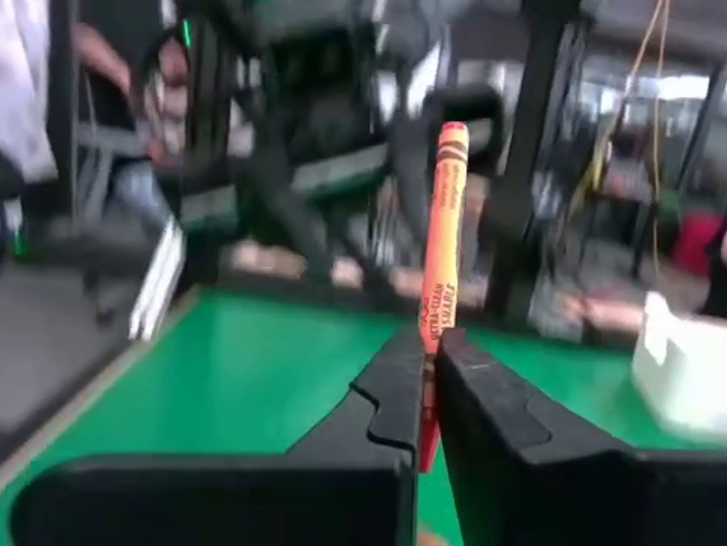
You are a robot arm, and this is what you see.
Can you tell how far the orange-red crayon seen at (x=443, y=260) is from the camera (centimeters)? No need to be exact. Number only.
10
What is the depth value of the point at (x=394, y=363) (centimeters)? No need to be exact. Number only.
9
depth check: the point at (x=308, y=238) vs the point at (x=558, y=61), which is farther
point at (x=558, y=61)
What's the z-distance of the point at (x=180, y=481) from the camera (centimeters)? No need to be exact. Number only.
4
